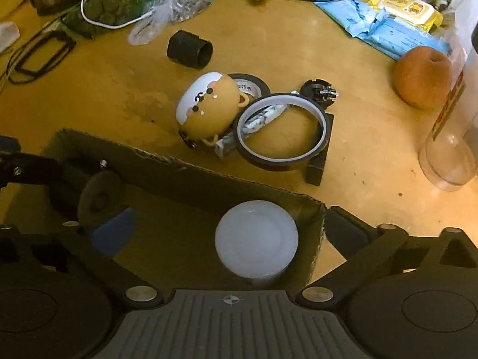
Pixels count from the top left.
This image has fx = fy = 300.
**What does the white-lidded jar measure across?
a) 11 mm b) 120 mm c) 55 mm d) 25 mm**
c

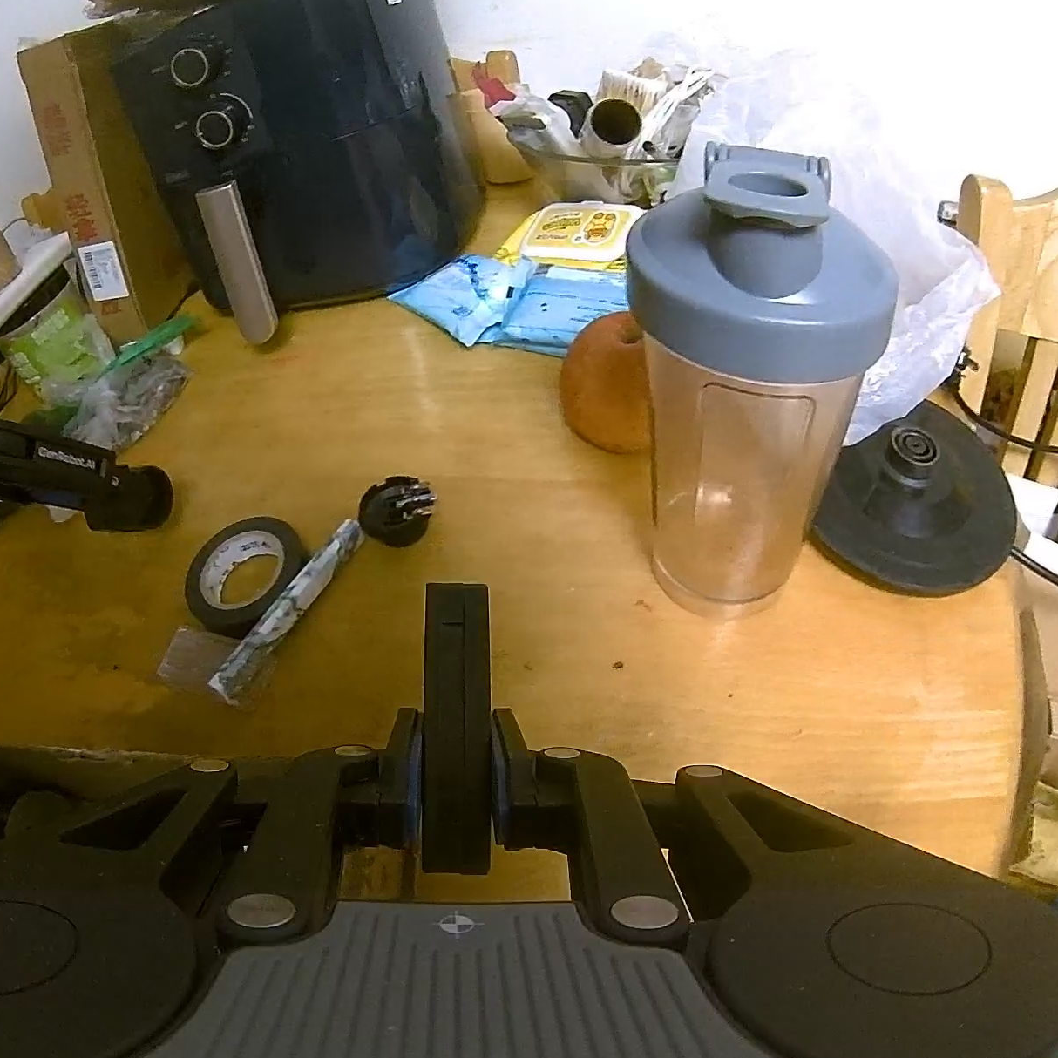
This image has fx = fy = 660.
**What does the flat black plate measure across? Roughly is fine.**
13 mm

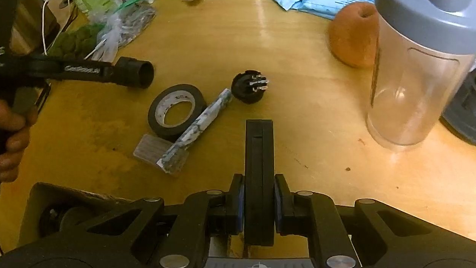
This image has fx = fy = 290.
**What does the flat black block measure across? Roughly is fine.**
13 mm

